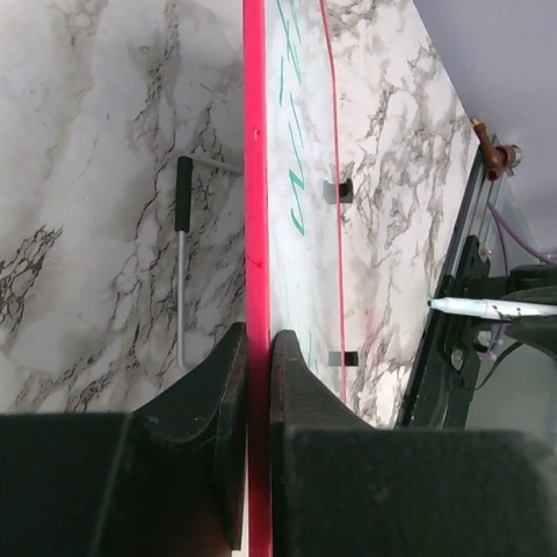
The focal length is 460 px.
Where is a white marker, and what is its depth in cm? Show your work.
Pixel: (498, 310)
Edge pixels: (428, 305), (554, 314)
Size in the image = √((554 - 428)² + (314 - 305)²) = 126 px
Physical size ≈ 6.6 cm
Depth = focal length · physical size / size in the image = 460 · 6.6 / 126 = 24.1 cm
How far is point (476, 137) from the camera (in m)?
0.711
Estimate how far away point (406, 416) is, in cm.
49.8
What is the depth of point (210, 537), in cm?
7.9
